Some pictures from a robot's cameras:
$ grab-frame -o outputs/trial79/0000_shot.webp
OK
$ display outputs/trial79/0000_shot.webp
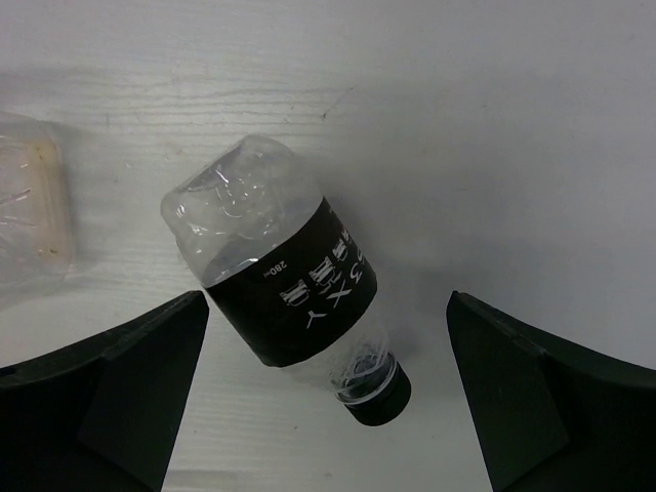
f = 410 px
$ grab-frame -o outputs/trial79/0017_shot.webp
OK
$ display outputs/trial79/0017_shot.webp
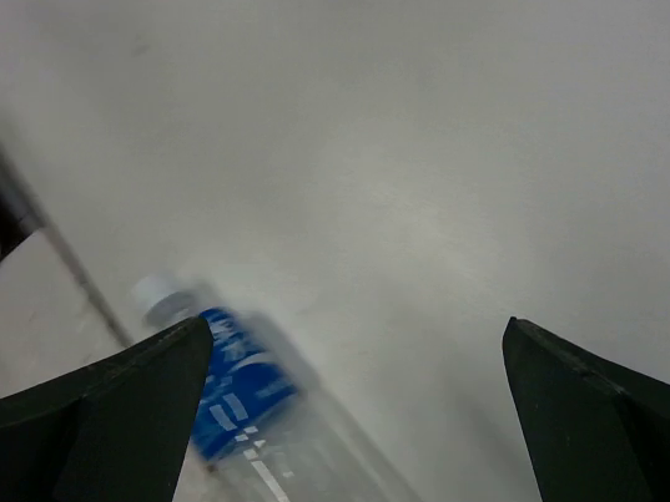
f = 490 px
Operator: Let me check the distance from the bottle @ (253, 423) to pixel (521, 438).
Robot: 159 mm
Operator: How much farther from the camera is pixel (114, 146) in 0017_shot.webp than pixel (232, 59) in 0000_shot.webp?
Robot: 202 mm
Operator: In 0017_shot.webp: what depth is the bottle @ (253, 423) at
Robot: 289 mm
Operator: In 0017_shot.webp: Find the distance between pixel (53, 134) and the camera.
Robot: 401 mm
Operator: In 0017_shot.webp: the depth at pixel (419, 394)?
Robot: 299 mm
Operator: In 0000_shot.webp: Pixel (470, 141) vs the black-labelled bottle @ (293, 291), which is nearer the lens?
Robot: the black-labelled bottle @ (293, 291)
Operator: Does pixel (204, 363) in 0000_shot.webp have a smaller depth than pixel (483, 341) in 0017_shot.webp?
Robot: yes
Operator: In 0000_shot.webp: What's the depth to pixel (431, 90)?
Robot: 187 mm
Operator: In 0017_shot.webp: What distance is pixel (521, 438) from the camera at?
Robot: 281 mm
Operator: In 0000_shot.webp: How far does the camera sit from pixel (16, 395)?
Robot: 61 mm
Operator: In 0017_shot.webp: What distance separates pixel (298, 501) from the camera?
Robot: 302 mm
